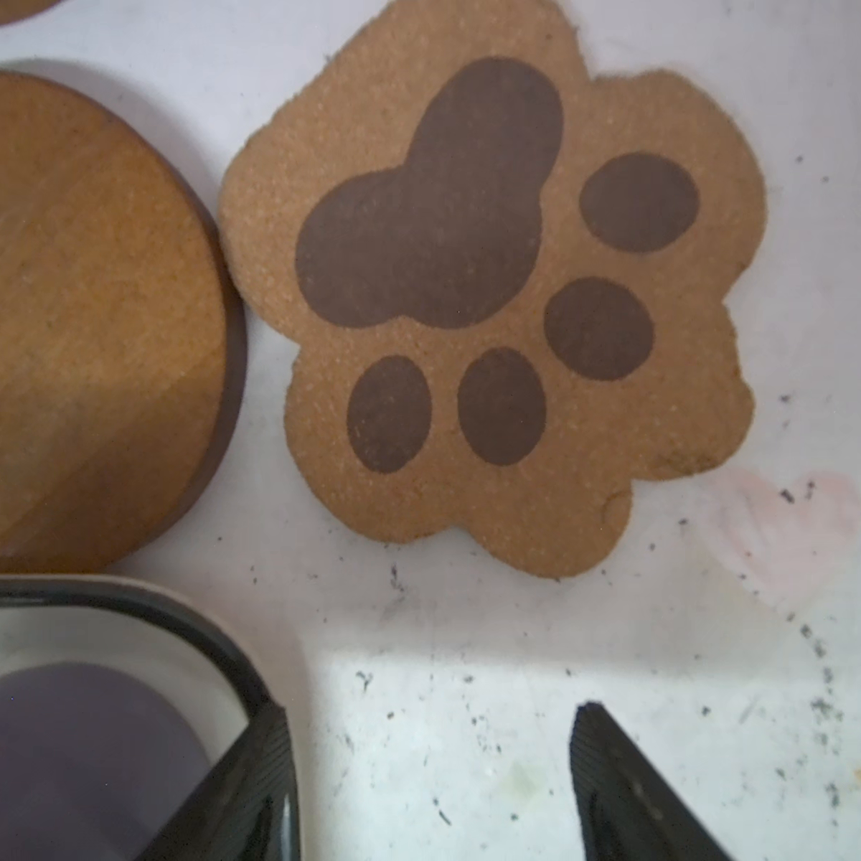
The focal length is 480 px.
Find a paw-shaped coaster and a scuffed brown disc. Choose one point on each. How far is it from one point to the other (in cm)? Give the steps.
Paw-shaped coaster: at (494, 222), depth ≈ 10.8 cm
Scuffed brown disc: at (11, 312), depth ≈ 11.0 cm
Offset across the image ≈ 11.1 cm
Depth offset = 11.0 − 10.8 = 0.2 cm
Straight-line distance = √(offset across the image² + depth offset²) = √(11.1² + 0.2²) = 11.1 cm
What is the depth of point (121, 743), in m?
0.105
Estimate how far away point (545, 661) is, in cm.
12.1
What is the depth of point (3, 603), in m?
0.109
